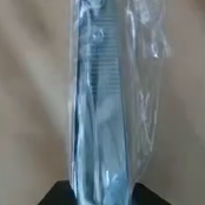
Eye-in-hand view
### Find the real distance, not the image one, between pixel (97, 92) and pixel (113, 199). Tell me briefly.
Roughly 3.0 cm.

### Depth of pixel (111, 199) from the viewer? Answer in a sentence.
It's about 9.8 cm away.

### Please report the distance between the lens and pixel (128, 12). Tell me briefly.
Depth: 12.0 cm.

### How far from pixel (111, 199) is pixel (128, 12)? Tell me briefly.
About 5.7 cm apart.

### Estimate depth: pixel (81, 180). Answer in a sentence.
Pixel (81, 180) sits about 10.0 cm away.

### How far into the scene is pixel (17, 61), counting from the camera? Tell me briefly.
Somewhere near 12.6 cm.

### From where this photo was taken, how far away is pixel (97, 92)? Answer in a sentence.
It's 10.7 cm away.

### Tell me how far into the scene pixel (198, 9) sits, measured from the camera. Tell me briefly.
Depth: 12.8 cm.

